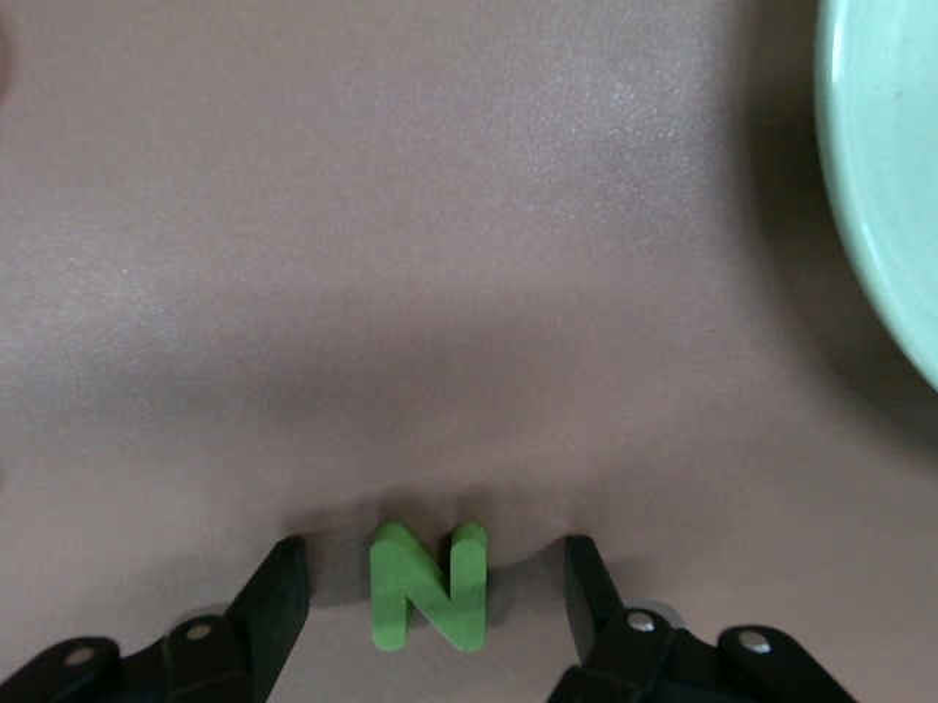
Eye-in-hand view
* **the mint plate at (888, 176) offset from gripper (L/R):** Right by 10 centimeters
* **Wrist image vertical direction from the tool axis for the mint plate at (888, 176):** Up
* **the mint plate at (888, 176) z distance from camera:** 12 centimeters
